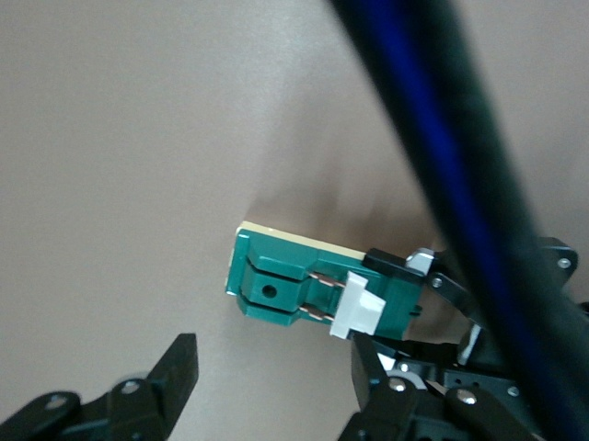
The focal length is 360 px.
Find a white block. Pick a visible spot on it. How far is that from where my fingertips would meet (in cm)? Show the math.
Where the fingertips would meet: pixel (273, 351), depth ≈ 16.4 cm
White block: pixel (361, 309), depth ≈ 20.4 cm
Forward = object depth - fingertip depth = 20.4 - 16.4 = 4.0 cm
Right of the fingertips ≈ 4.8 cm
Down from the fingertips ≈ -1.0 cm
Straight-line distance = √(forward² + right² + down²) = √(4.0² + 4.8² + (-1.0)²) = 6.3 cm
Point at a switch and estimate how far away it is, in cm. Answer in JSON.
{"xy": [271, 276], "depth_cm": 20.0}
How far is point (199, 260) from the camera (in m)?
0.252
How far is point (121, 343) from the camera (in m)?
0.277
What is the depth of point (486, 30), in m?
0.199
